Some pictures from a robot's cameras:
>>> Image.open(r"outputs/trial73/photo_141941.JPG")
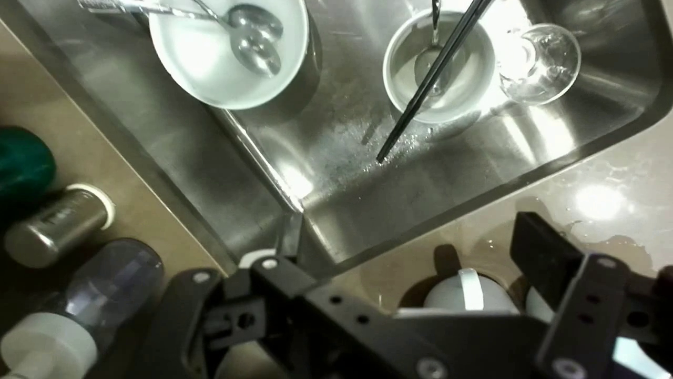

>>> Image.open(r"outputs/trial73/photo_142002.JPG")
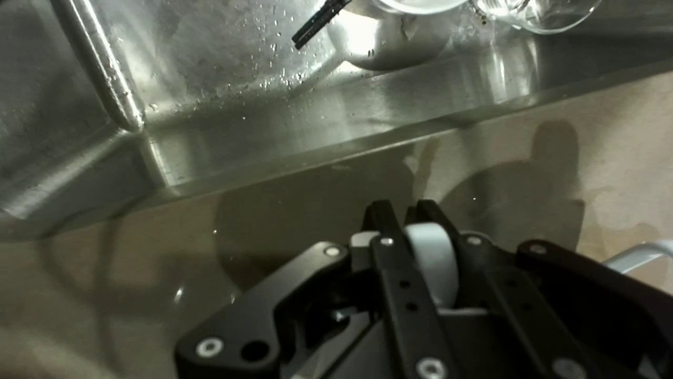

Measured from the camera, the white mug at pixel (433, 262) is 0.13 meters away.
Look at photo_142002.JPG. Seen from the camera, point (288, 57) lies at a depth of 0.32 meters.
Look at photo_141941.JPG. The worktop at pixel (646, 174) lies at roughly 0.29 meters from the camera.
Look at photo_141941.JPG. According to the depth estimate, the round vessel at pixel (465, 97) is 0.42 meters from the camera.
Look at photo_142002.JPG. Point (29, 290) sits 0.17 meters from the camera.
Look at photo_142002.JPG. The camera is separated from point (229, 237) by 0.18 meters.
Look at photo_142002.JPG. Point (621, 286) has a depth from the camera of 0.10 meters.
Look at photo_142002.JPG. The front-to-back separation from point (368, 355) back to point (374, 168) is 0.09 meters.
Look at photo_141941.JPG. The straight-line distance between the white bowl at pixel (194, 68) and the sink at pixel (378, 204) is 0.28 meters.
